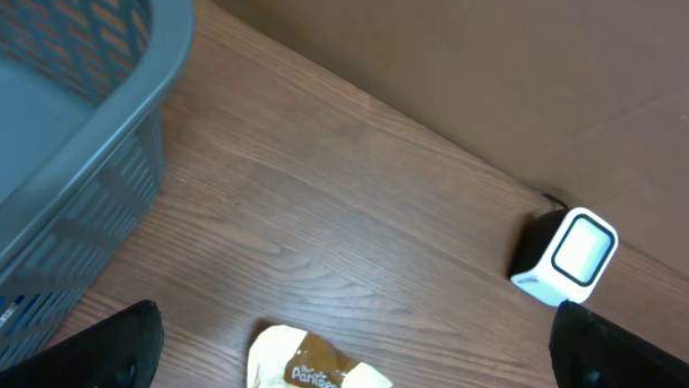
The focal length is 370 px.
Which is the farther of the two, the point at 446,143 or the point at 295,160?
the point at 446,143

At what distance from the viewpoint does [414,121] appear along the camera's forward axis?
0.551 metres

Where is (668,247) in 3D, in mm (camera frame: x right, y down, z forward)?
(522, 86, 576)

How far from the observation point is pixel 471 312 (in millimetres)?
498

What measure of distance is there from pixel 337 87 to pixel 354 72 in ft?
0.106

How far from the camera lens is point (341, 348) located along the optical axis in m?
0.437

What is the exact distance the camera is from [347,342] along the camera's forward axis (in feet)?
1.448

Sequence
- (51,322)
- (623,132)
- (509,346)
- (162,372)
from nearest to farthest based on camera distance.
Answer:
(51,322) → (162,372) → (623,132) → (509,346)

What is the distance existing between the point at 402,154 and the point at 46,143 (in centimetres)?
41.4

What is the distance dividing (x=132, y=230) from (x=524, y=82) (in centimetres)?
47.6

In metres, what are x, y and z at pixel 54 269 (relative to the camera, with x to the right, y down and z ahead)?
(-0.185, 0.048, 0.236)

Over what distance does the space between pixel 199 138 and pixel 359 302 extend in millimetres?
282

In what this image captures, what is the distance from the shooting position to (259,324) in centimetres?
41.8

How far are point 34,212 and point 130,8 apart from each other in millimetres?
129

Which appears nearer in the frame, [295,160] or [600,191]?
[295,160]

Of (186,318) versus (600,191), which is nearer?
(186,318)

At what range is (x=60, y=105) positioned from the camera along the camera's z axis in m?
0.380

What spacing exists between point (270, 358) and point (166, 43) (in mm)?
312

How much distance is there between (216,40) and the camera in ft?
1.618

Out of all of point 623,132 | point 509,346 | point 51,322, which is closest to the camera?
point 51,322

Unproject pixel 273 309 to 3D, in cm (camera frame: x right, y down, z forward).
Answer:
(-8.2, 13.3, 42.7)

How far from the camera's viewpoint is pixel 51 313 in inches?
11.50

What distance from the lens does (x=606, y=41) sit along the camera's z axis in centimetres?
34.5
